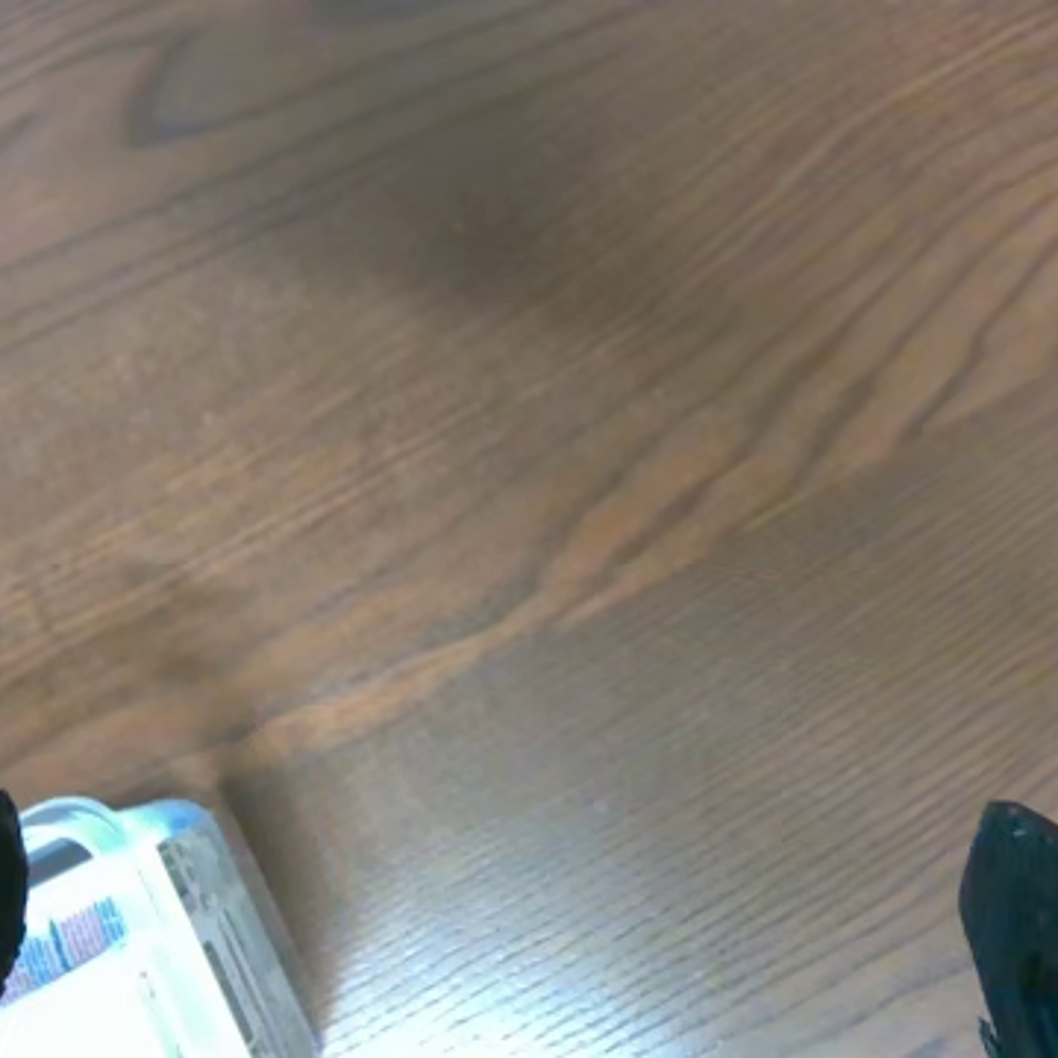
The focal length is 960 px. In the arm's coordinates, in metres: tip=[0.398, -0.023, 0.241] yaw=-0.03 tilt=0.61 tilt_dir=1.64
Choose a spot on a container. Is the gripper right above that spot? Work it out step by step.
Container: at (195, 912)
Where the gripper would land: (541, 746)
Error right in the image ≈ -0.102 m
Error up in the image ≈ -0.047 m
Image right, in the arm's axes = (cos(yaw), sin(yaw)) = (cos(-0.03), sin(-0.03)) = (1.000, -0.030)
Image up, in the arm's axes = (-sin(yaw), cos(yaw)) = (0.030, 1.000)
Move = error right * image right + error up * image up = -0.102 * (1.000, -0.030) + (-0.047) * (0.030, 1.000) = (-0.103, -0.044) m
Goal = tip + move = (0.398, -0.023) + (-0.103, -0.044) = (0.295, -0.067) m
Distance to move = sqrt((-0.103)^2 + (-0.044)^2) = 0.112 m
Lined up (within 0.02 m)? 0.112 >= 0.02, so no
